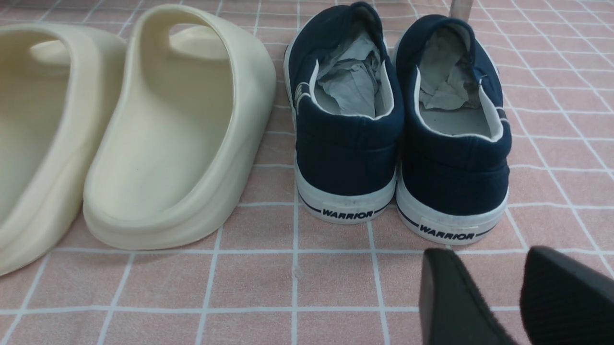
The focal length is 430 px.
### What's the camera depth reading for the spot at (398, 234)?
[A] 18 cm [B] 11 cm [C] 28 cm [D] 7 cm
C

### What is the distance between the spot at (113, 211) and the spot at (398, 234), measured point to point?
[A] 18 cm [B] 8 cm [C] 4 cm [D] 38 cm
A

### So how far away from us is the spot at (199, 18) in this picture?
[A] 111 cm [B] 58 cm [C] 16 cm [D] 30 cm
D

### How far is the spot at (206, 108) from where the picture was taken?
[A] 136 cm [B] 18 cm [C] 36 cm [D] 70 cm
C

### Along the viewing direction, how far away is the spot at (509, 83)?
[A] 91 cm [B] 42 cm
B

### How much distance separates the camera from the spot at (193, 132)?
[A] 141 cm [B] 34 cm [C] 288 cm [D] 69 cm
B

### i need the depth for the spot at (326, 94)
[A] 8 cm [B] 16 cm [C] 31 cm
C

